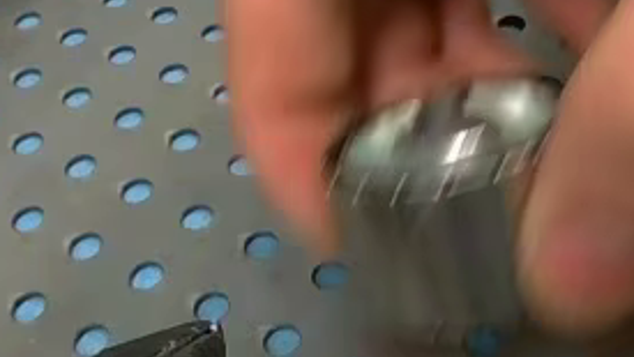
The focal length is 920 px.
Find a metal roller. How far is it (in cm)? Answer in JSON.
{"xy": [446, 199], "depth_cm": 13.2}
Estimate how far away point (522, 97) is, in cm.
13.6
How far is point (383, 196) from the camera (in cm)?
13.5
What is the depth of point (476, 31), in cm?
16.1
